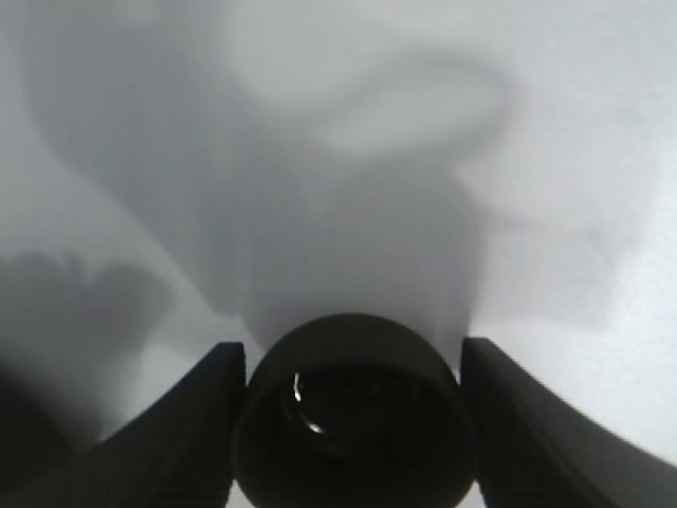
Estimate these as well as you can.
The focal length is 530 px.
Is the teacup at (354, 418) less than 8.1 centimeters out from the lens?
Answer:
no
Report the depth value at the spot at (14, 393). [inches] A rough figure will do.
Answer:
Roughly 6 inches.
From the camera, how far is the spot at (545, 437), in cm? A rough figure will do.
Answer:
Looks like 8 centimeters.
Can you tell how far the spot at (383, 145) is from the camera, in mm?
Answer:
Depth: 117 millimeters.
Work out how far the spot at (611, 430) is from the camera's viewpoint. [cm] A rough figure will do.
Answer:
Somewhere near 14 centimeters.
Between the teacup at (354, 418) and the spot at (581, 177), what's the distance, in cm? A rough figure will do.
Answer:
The distance is about 8 centimeters.
